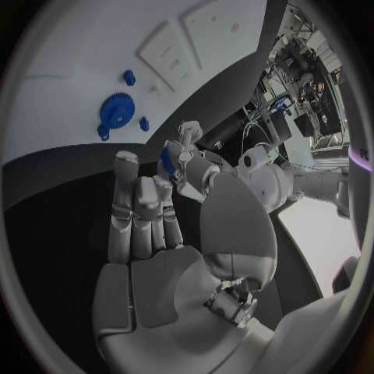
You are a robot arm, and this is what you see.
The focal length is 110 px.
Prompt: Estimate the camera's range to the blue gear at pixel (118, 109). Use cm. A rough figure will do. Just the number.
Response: 13

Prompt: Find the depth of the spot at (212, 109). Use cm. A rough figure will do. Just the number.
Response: 37

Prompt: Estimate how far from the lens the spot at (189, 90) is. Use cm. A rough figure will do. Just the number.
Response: 20

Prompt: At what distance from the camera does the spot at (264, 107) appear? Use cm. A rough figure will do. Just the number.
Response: 81

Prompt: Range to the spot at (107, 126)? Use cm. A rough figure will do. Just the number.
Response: 14

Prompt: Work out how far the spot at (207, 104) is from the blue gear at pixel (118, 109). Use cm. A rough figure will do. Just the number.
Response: 29

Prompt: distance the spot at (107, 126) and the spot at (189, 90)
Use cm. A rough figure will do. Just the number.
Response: 19

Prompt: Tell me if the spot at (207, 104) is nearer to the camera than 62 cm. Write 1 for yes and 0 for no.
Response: 1

